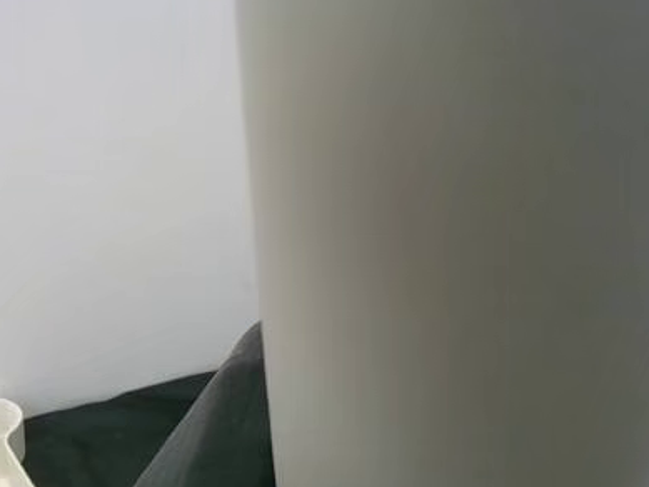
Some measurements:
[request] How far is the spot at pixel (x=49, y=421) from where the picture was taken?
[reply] Approximately 49.9cm
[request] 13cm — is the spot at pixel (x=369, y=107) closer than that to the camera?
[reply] Yes
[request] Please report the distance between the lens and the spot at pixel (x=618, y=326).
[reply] Approximately 5.5cm
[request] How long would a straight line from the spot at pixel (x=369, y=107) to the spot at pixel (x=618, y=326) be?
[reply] Approximately 2.7cm
